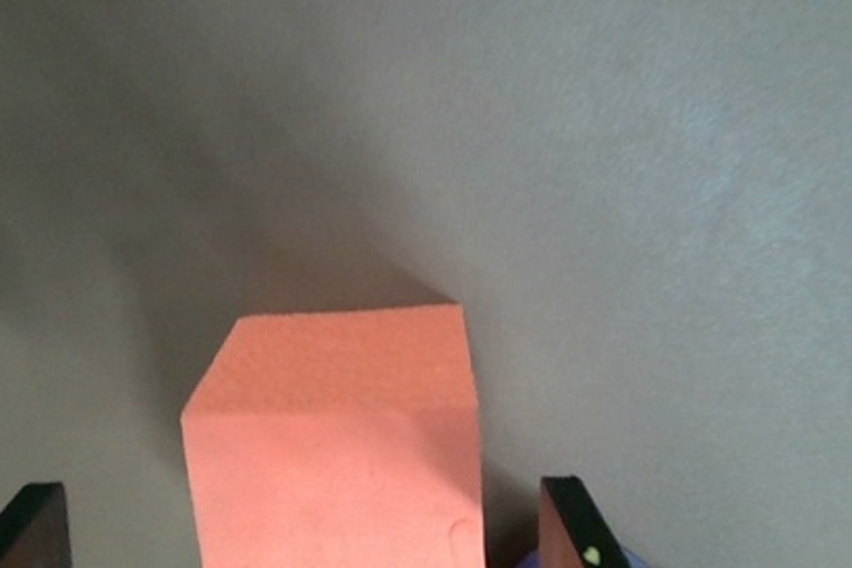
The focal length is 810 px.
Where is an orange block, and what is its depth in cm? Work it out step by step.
Position in the image: (328, 421)
Edge pixels: (194, 501), (480, 487)
Size in pixels = √((480 − 194)² + (501 − 487)²) = 286 px
Actual size ≈ 5.6 cm
Distance from the camera = focal length × actual size / size in pixels = 810 × 5.6 / 286 = 15.9 cm
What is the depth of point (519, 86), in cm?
19.9
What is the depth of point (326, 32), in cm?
19.9
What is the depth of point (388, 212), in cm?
20.7
